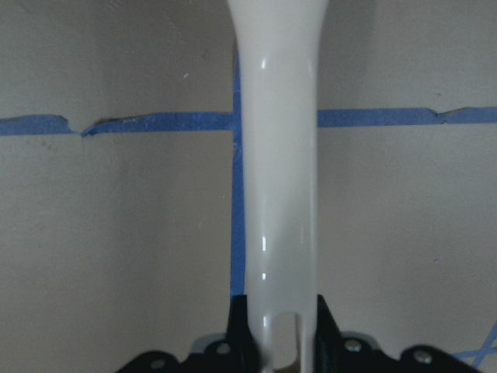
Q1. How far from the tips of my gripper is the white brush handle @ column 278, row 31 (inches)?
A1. 4.6

